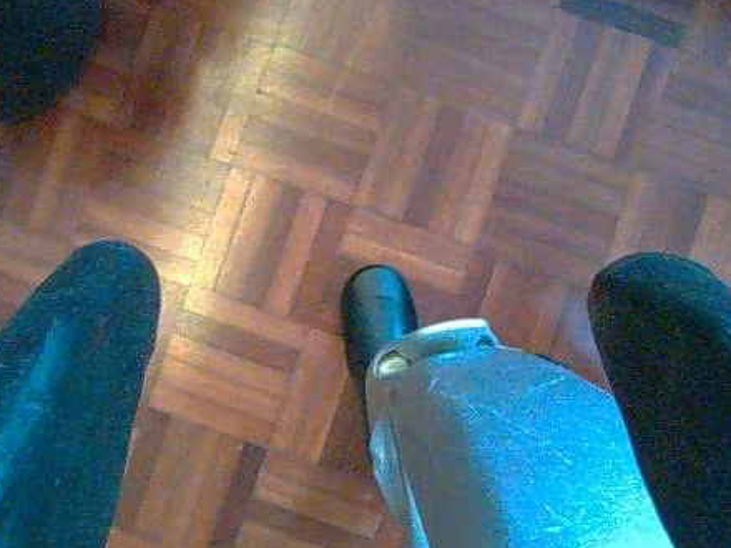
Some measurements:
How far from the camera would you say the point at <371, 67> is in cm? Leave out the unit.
65.1
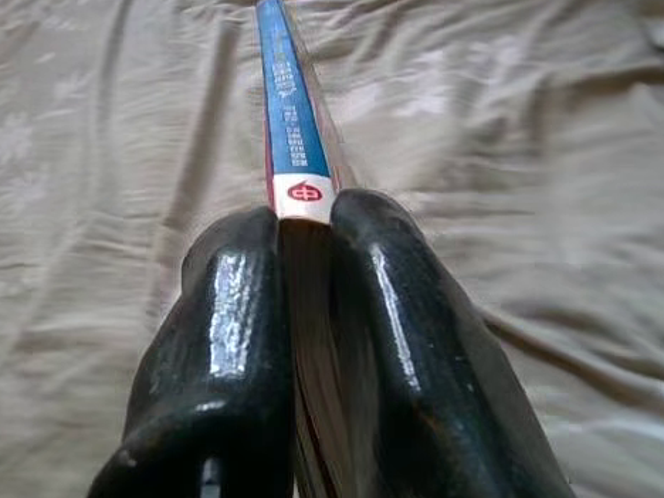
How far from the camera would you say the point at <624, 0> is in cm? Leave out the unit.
49.9
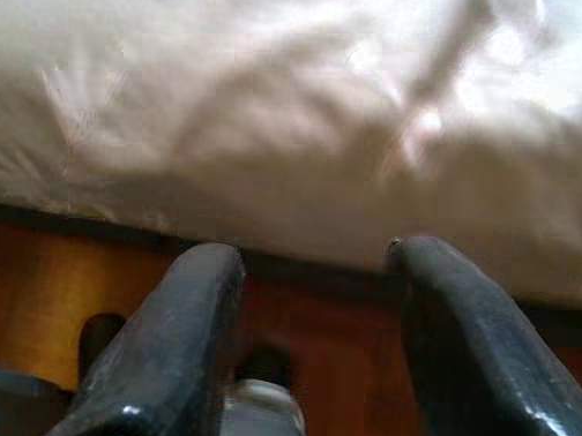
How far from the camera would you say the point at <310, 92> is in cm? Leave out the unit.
27.1
